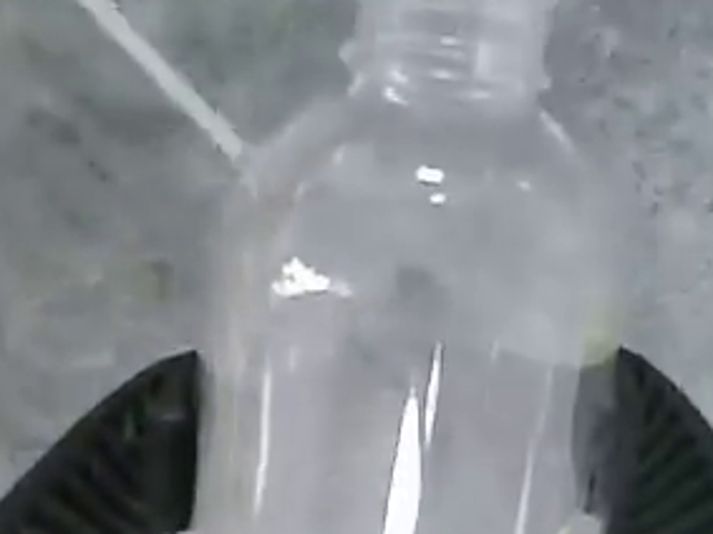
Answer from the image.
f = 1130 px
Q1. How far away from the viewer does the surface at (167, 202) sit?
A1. I'd estimate 186 millimetres.

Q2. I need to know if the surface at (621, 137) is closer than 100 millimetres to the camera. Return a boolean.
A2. False

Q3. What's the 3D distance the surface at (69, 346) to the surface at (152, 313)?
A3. My estimate is 15 millimetres.

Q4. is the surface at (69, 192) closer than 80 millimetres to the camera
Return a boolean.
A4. False

